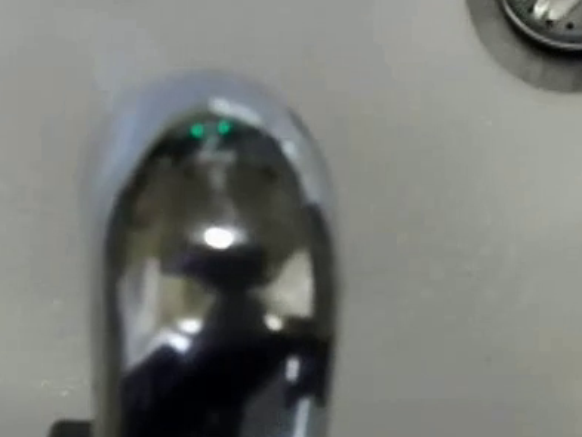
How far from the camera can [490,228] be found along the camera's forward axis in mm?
526

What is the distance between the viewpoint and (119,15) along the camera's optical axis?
1.558 feet

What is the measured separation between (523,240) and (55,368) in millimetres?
229

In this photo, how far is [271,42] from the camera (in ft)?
1.61

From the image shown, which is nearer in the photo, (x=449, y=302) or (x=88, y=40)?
(x=88, y=40)

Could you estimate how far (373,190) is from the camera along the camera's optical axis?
0.51 m

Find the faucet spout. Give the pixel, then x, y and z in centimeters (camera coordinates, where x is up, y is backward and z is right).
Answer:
(212, 399), at (-2.4, -14.3, -1.0)

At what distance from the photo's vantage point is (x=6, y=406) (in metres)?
0.49

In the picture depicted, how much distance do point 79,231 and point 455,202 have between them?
0.17m

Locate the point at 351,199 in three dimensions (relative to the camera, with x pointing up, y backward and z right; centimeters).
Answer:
(0.8, -51.1, 2.7)

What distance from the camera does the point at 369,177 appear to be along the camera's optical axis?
511mm

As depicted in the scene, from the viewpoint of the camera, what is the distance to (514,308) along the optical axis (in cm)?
53.4

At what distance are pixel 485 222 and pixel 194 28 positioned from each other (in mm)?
163

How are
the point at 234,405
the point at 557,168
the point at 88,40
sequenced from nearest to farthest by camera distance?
1. the point at 234,405
2. the point at 88,40
3. the point at 557,168

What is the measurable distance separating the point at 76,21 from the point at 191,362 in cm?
35.5

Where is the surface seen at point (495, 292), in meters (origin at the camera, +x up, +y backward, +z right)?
(-0.036, -0.531, 0.097)

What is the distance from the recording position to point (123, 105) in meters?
0.48

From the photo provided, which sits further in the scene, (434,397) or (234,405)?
(434,397)
